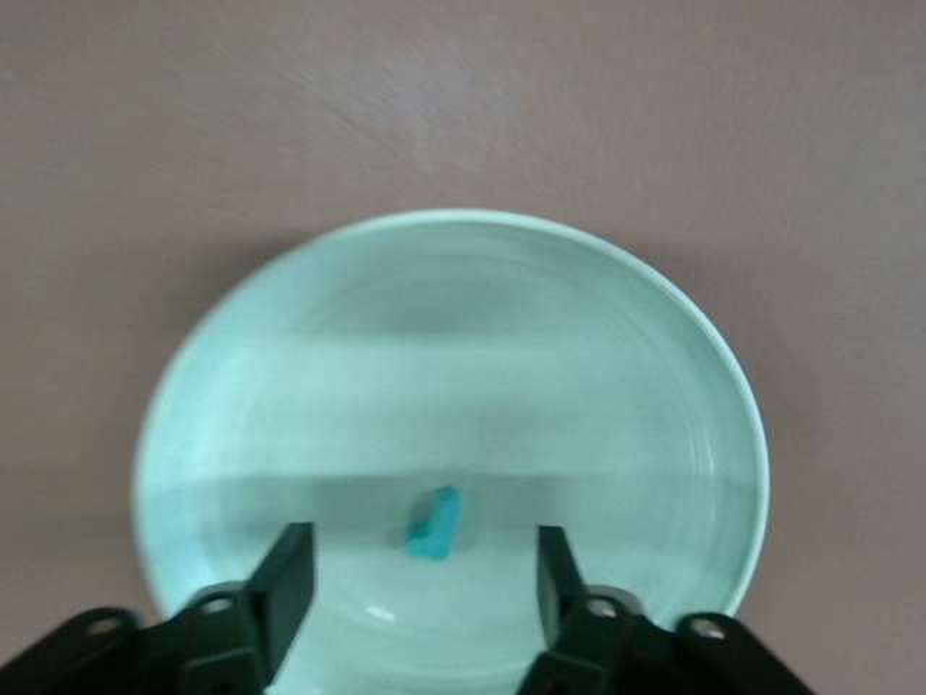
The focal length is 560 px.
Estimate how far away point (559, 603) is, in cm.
11.9
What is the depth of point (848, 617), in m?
0.220
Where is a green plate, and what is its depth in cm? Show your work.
Location: (290, 377)
Opposite edges: (138, 452), (766, 452)
Size in pixels = 766 - 138 = 628 px
True size: about 19.1 cm
Depth = focal length * true size / size in pixels = 560 * 19.1 / 628 = 17.0 cm
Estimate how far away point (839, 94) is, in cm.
17.1
